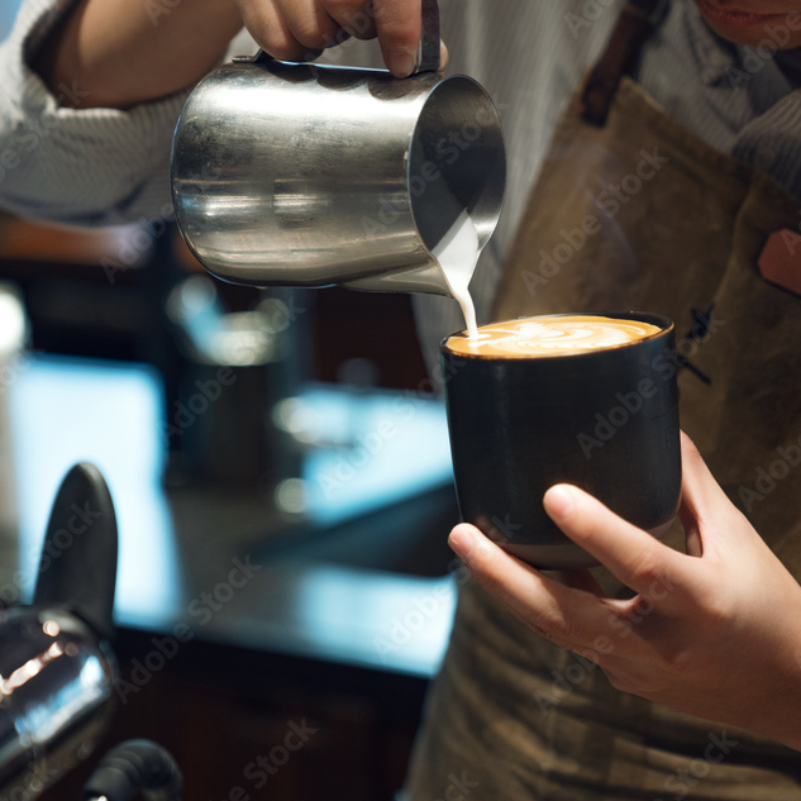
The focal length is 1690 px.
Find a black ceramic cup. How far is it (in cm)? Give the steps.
Location: (566, 438)
Opposite edges: (454, 473), (677, 403)
Apparent size = √((677 - 454)² + (473 - 403)²) = 234 px
Actual size ≈ 9.2 cm
Distance = focal length · actual size / apparent size = 1690 · 9.2 / 234 = 66.4 cm
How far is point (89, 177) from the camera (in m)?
0.898
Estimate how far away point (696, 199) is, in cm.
85.0
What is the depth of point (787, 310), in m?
0.826
